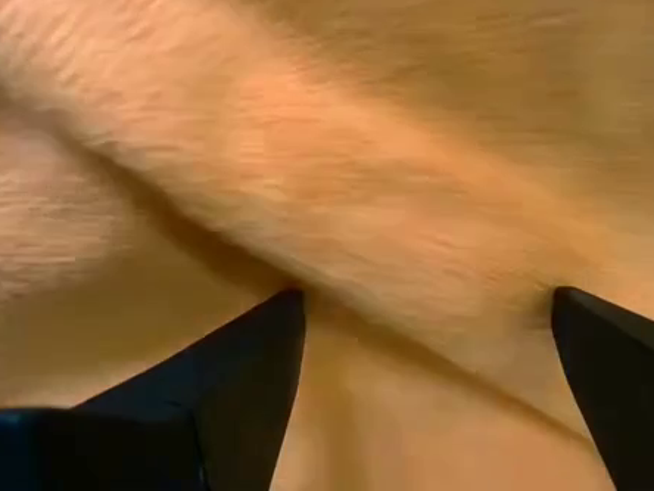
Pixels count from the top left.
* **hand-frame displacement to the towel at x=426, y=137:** left: 0.3 centimeters; up: 3.8 centimeters; forward: 0.4 centimeters
